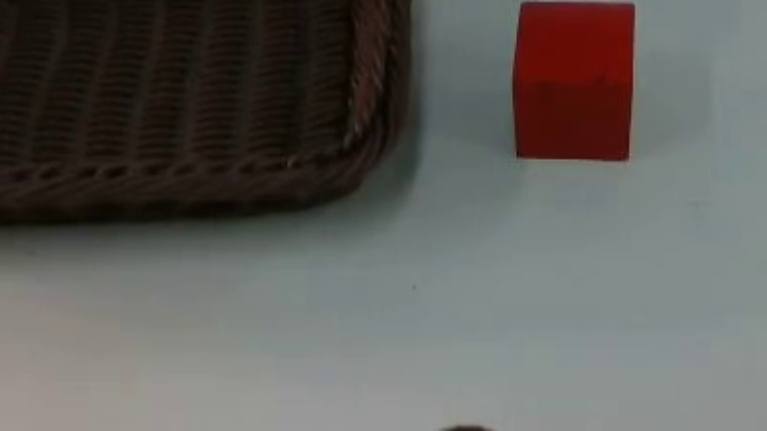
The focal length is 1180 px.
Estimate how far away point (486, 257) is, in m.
0.477
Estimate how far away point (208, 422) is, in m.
0.431
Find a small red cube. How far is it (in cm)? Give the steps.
Position in the image: (575, 45)
Endpoints: (570, 157), (575, 4)
Apparent size = √((575 - 570)² + (157 - 4)²) = 153 px
Real size ≈ 6.5 cm
Distance = focal length · real size / apparent size = 1180 · 6.5 / 153 = 50.1 cm
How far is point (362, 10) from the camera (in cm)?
52.2
